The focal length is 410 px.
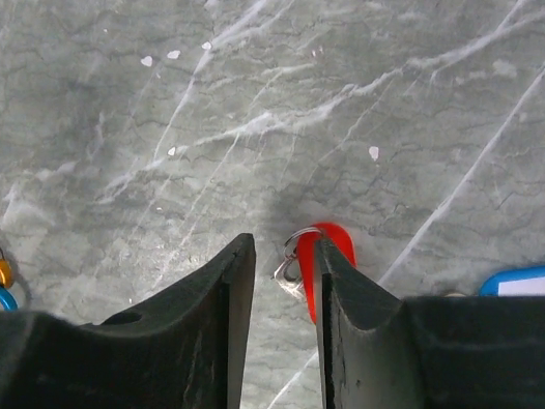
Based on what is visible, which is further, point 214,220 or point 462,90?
point 214,220

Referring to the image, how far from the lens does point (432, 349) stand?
0.103 feet

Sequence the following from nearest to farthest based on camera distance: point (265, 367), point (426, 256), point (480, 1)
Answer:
point (480, 1)
point (426, 256)
point (265, 367)

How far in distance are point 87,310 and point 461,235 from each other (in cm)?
16.3

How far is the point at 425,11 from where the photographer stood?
5.43 inches

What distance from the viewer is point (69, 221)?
0.178 metres

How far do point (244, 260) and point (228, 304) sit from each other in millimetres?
31

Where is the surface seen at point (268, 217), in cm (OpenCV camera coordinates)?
(-0.1, 0.5, 16.4)

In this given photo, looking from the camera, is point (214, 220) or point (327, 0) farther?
point (214, 220)

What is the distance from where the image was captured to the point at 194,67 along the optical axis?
6.10 inches

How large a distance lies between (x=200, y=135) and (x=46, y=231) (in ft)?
0.269

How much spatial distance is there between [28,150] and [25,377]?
0.166 metres

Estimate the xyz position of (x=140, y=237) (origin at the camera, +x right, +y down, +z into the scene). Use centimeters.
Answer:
(-5.5, 1.4, 17.5)

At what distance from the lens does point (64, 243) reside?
0.594ft

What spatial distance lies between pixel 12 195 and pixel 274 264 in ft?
0.378

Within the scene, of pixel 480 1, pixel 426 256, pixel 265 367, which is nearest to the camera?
pixel 480 1

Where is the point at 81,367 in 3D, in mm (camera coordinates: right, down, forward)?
(-18, 16, 41)

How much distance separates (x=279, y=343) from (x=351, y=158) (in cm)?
8.5

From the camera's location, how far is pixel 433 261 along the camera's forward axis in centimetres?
15.8

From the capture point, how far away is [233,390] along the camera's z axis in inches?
4.23

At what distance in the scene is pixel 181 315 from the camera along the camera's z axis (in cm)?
7.8

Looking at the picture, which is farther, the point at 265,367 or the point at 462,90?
the point at 265,367

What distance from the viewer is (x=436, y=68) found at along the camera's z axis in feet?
0.465
